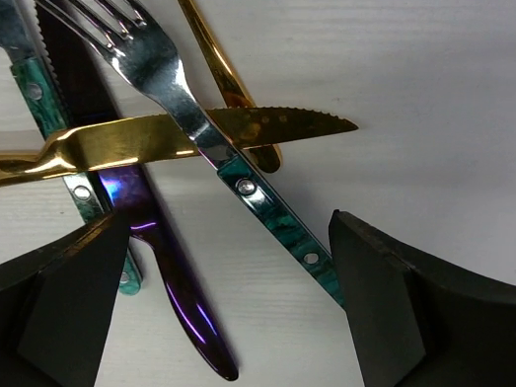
Which should a helper touch first if told to work through the objects from right to left in this photo, the teal-handled fork near (240, 187) or the gold knife near (161, 142)? Return JSON.
=> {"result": "the teal-handled fork"}
If you subtract the horizontal image position of the gold knife near (161, 142) from that of the teal handle near (23, 68), measured from the left edge, is the result positive? Return JSON.
=> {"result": "no"}
If the photo is flipped horizontally, on which side of the teal-handled fork near (240, 187) would the teal handle near (23, 68) appear: left or right? Return JSON.
=> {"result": "right"}
In top-left-origin pixel coordinates, is the y of the teal-handled fork near (240, 187) minus the y of the teal handle near (23, 68) negative or positive? Return JSON.
=> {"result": "positive"}
Which of the teal handle near (23, 68) or the purple knife handle near (183, 292) sits with a smaller gap to the image's lower border? Return JSON.
=> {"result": "the purple knife handle"}
